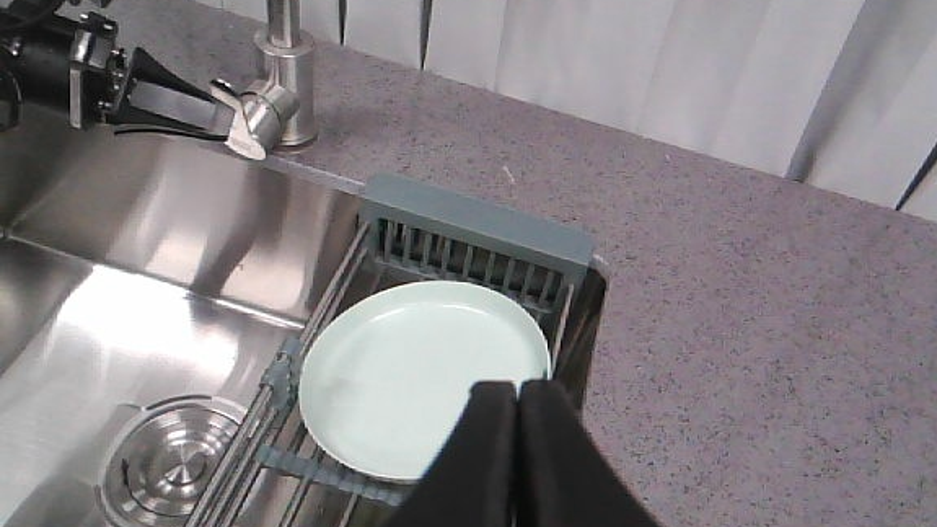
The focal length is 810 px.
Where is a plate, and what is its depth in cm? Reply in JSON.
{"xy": [388, 372], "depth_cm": 61.1}
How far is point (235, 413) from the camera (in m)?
0.718
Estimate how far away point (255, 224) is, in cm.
71.4
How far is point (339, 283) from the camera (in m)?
0.634
